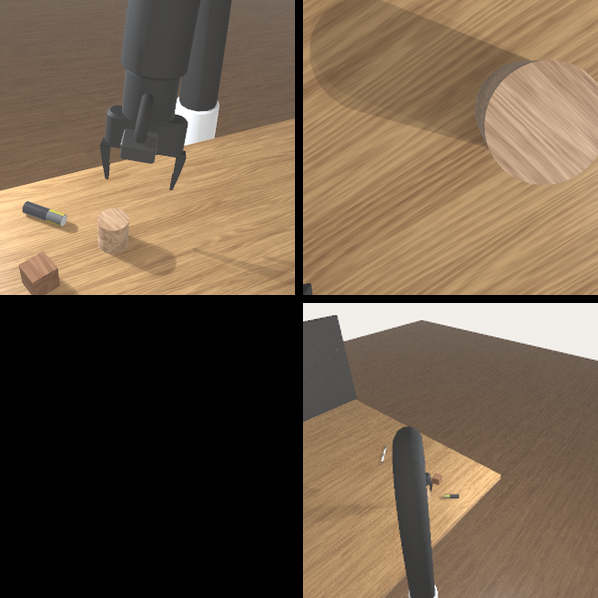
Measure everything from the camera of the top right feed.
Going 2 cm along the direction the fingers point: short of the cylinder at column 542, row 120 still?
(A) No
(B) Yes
(B) Yes
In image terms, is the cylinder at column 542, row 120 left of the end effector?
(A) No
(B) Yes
(A) No
